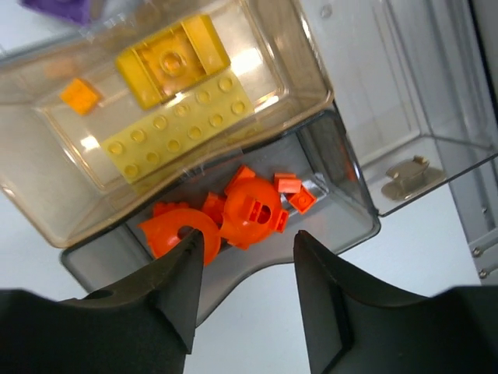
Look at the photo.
Seen from the wrist camera, the purple lego located at (80,12) is offset from the fingertips by 3.3 inches to the left.
To reach the yellow lego located at (177,58), the hand has to go left.
The yellow lego located at (177,58) lies ahead of the gripper tips, along the gripper axis, by 3.5 inches.
